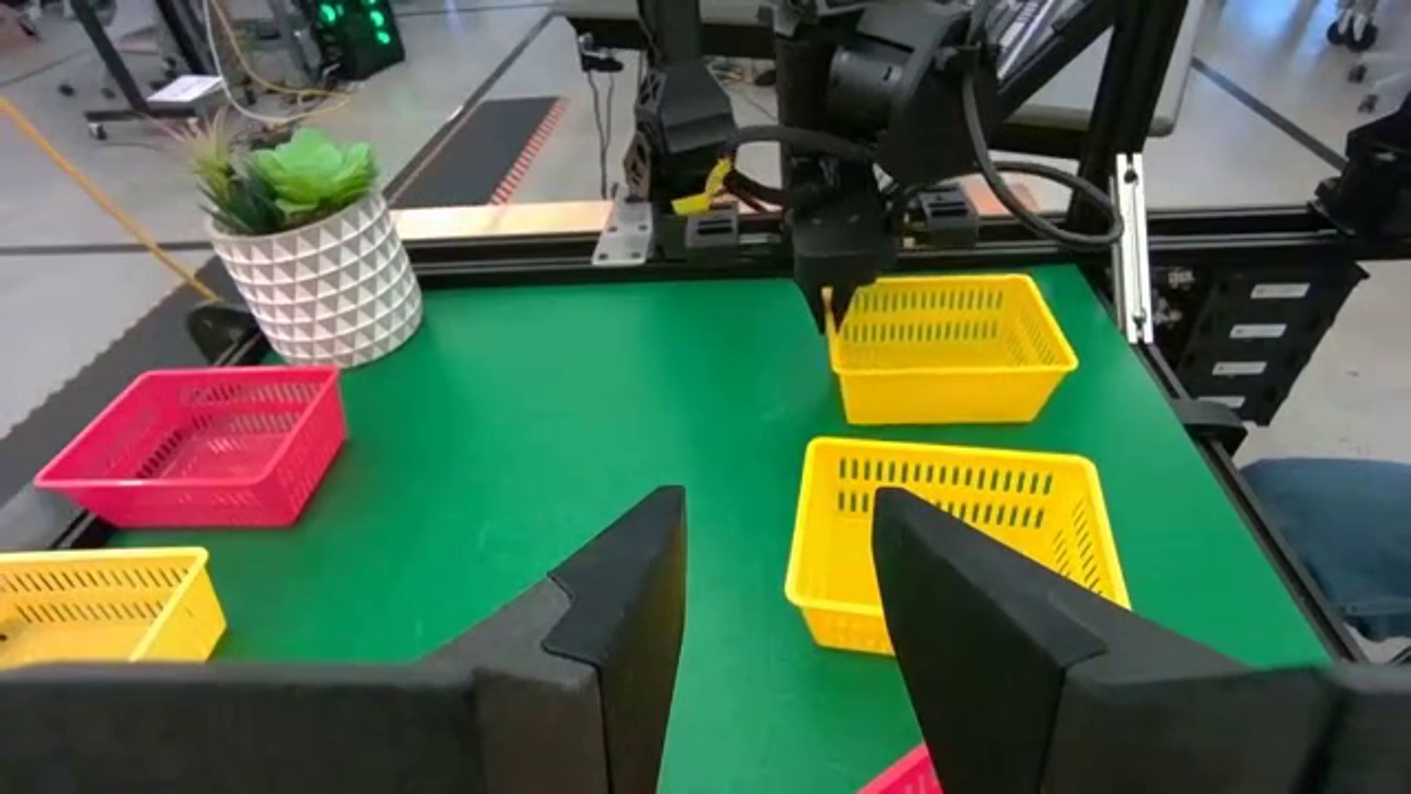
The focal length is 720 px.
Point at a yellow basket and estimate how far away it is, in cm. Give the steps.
Position in the image: (949, 349)
Opposite edges: (830, 351), (1070, 348)
Size in pixels = √((1070 − 830)² + (351 − 348)²) = 240 px
Physical size ≈ 16.8 cm
Distance from the camera = focal length × physical size / size in pixels = 720 × 16.8 / 240 = 50.4 cm
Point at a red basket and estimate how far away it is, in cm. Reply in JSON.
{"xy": [208, 451], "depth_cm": 51.5}
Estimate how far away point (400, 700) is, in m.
0.04
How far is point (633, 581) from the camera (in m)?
0.07
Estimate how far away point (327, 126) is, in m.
3.57
